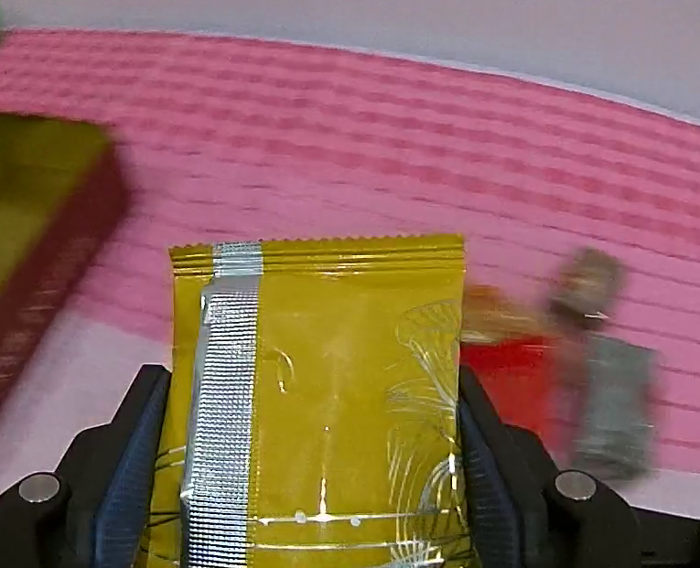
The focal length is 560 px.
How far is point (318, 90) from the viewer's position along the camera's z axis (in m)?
0.390

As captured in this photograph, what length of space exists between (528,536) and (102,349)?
9.00 inches

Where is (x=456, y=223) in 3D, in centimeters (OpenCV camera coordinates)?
(5.8, -3.2, 30.4)

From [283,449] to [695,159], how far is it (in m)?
0.380

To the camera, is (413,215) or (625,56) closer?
(413,215)

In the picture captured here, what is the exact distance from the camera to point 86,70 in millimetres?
421

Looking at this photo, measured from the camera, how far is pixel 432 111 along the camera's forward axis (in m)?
0.372

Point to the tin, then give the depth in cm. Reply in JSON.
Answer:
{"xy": [70, 271], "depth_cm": 26.4}

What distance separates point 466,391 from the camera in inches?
4.05

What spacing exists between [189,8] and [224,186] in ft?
0.749

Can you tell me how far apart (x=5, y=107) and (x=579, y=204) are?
1.440 ft

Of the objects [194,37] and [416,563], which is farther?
[194,37]

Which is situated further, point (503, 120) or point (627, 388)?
point (503, 120)

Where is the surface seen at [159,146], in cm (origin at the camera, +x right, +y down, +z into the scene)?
(-12.4, -8.9, 34.8)

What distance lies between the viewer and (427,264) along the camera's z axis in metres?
0.123

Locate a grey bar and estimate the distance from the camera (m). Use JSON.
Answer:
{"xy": [610, 407], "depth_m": 0.203}

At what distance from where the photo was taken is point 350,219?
305 millimetres

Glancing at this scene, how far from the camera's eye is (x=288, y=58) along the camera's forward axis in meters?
0.421

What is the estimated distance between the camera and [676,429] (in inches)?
8.75
